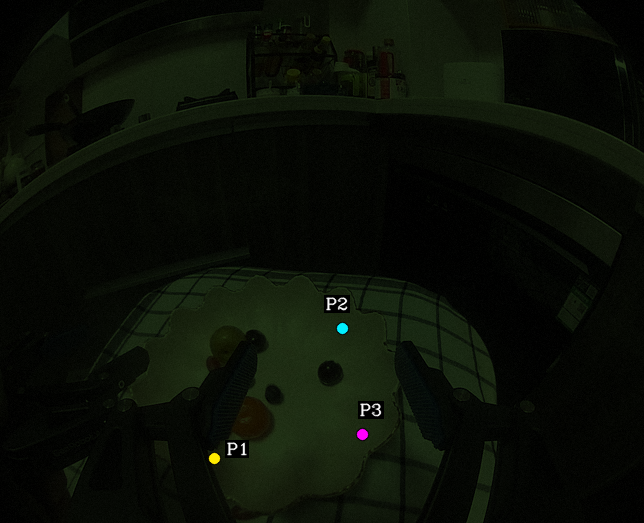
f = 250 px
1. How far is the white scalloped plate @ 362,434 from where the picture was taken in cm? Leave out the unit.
19.5
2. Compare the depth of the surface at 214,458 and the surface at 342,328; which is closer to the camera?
surface at 214,458
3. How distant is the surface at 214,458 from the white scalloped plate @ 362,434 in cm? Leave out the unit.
15.1
